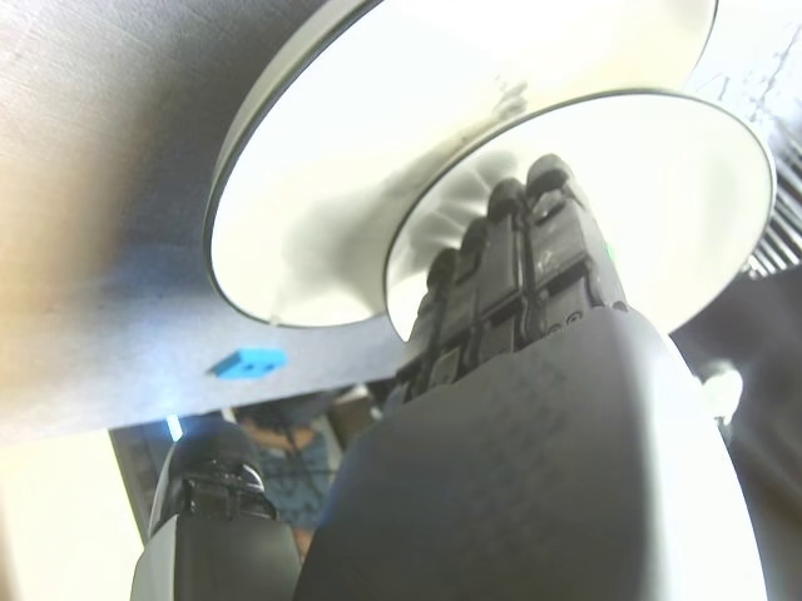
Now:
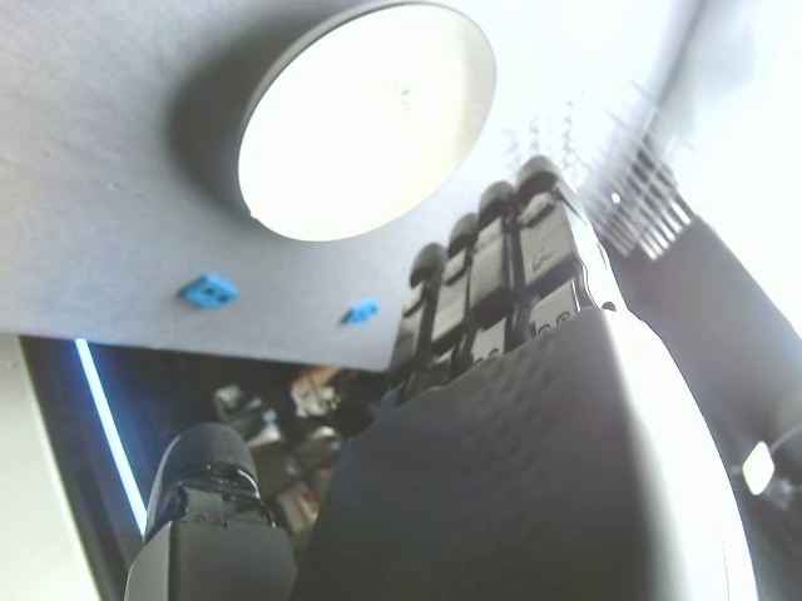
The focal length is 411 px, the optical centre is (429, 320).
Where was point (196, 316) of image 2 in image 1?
[241, 381]
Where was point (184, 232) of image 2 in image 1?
[191, 323]
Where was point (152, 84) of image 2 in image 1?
[23, 165]
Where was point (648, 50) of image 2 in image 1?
out of view
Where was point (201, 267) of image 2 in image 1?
[230, 346]
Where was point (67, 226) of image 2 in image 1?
[10, 358]
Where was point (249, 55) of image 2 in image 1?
[205, 71]
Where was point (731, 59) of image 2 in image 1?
out of view
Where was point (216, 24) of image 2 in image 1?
[102, 21]
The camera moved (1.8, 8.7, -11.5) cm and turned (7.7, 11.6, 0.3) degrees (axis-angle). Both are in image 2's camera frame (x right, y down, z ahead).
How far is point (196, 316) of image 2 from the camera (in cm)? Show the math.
Same point in image 1: (241, 381)
Lens distortion: small
Corrected for the turn = (241, 381) rotated by (-7.7, -11.6, -0.3) degrees = (120, 452)
Parallax in y = 452 − 316 = 136 px
Pixels from centre = 452 − 320 = 132 px
Depth = (focal length × move down − pixels from centre × move ahead) / parallax = (411 × 8.7 − 132 × (-11.5)) / 136 = (3575.7 − (-1518)) / 136 = 5093.7 / 136 = 37.5 cm
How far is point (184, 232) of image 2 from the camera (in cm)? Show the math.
Same point in image 1: (191, 323)
Lens distortion: small
Corrected for the turn = (191, 323) rotated by (-7.7, -11.6, -0.3) degrees = (59, 385)
Parallax in y = 385 − 232 = 153 px
Pixels from centre = 385 − 320 = 65 px
Depth = (focal length × move down − pixels from centre × move ahead) / parallax = (411 × 8.7 − 65 × (-11.5)) / 153 = (3575.7 − (-747.5)) / 153 = 4323.2 / 153 = 28.3 cm
